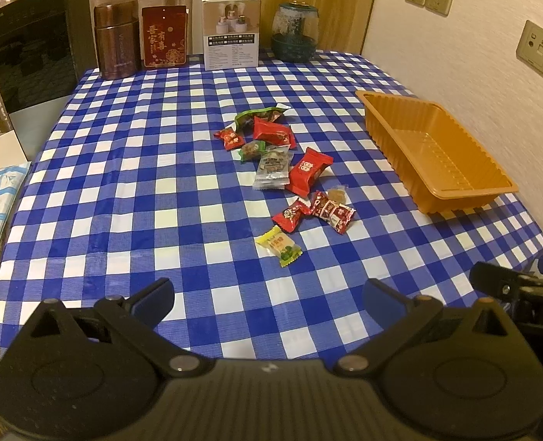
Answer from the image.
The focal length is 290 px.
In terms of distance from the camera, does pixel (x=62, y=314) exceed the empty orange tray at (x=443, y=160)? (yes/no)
No.
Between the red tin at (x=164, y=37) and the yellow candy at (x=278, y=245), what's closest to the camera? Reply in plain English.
The yellow candy, it seems.
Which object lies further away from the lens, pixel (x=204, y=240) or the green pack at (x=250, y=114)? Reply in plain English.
It's the green pack at (x=250, y=114).
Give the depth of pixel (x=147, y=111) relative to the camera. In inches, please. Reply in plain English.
That's 18.4 in.
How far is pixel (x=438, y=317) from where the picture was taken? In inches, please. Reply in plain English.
About 3.0 in.
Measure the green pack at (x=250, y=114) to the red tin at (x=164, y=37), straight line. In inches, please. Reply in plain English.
14.0 in
